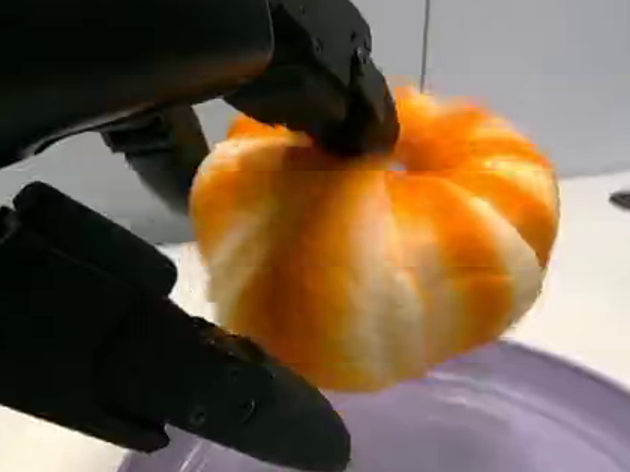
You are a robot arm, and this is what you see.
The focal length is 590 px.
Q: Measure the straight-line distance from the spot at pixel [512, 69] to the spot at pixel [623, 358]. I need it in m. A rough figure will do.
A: 0.25 m
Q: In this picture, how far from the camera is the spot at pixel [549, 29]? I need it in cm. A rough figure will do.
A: 45 cm
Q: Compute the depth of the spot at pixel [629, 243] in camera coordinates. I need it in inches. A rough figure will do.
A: 16 in
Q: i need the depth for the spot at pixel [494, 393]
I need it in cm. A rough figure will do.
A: 25 cm
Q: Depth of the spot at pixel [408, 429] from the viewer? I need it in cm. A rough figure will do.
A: 24 cm
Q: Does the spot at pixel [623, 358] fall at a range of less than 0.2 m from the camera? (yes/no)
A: No
